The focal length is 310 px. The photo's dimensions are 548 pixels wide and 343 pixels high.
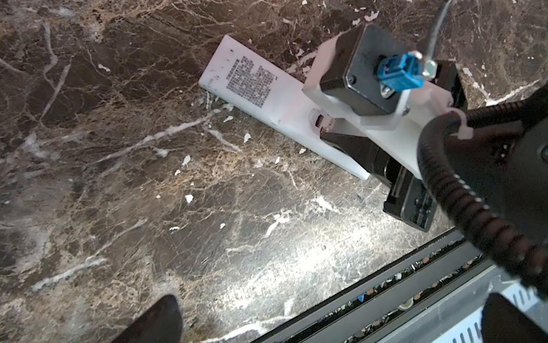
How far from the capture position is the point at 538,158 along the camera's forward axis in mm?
87

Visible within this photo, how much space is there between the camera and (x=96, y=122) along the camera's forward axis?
0.277 meters

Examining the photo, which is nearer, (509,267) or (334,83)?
(509,267)

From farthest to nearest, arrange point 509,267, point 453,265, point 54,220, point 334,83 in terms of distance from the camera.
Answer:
point 453,265, point 54,220, point 334,83, point 509,267

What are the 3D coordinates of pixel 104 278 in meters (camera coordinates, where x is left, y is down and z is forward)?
(0.129, 0.076, 0.281)

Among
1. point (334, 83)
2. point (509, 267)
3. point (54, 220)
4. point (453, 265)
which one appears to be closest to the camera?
point (509, 267)

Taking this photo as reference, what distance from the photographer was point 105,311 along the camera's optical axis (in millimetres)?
281

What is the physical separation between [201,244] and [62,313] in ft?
0.338

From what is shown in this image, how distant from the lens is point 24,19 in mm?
267

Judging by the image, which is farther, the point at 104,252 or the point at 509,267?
the point at 104,252

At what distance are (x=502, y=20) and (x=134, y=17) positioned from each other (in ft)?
1.441

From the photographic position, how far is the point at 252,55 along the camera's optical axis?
0.277 meters

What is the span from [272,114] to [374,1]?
177mm

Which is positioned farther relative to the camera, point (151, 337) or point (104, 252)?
point (104, 252)

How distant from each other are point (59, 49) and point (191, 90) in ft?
0.330

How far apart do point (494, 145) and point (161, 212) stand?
0.256 m

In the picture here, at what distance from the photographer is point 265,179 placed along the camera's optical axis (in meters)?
0.301

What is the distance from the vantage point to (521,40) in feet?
1.177

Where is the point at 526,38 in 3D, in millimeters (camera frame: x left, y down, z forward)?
(-353, -173, 361)

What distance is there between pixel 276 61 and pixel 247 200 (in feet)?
0.423

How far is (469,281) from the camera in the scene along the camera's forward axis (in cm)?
34.0

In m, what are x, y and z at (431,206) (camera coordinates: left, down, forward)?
(-0.115, 0.024, 0.212)

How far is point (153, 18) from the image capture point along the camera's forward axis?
282mm
